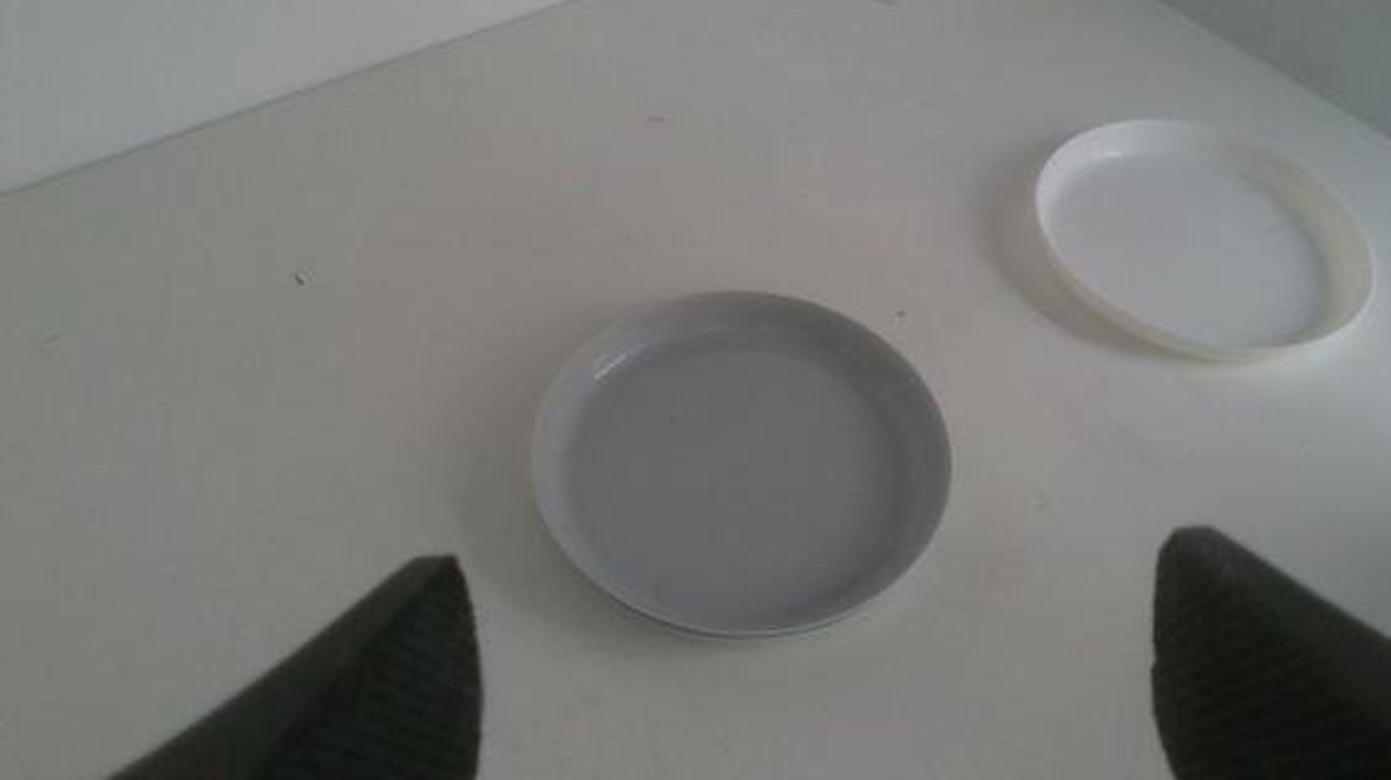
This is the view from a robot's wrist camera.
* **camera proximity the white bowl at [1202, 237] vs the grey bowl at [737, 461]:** grey bowl
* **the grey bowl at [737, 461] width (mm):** 182
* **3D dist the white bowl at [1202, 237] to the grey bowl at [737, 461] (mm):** 313
